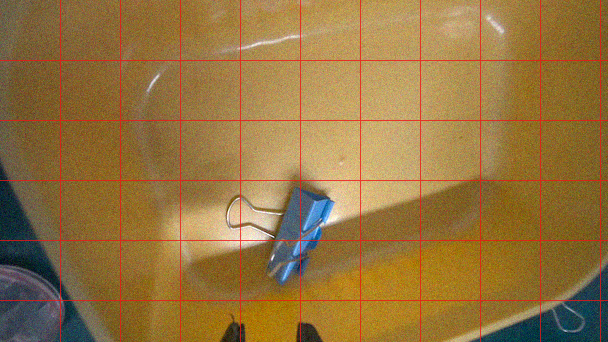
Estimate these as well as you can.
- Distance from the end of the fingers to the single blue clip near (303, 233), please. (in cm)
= 5.8
